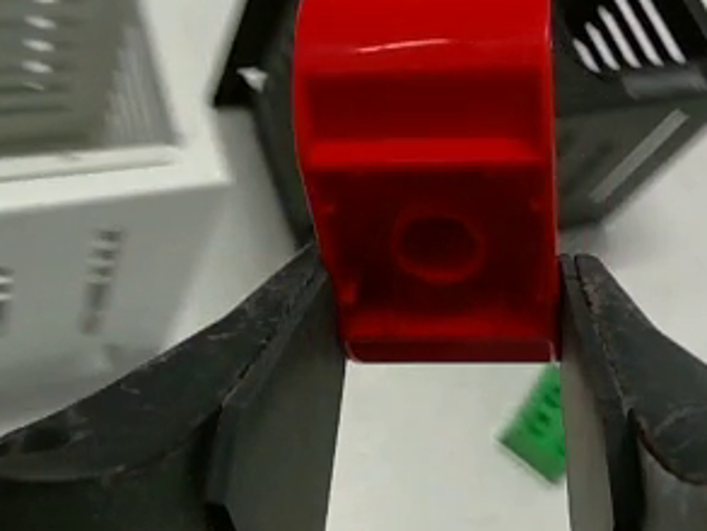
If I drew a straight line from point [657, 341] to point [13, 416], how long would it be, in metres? 0.315 m
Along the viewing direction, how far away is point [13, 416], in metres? 0.372 m
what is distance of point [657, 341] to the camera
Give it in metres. 0.101 m
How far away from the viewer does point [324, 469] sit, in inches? 5.3 in
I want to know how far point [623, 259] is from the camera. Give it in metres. 0.493 m
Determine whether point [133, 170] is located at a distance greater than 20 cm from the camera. Yes
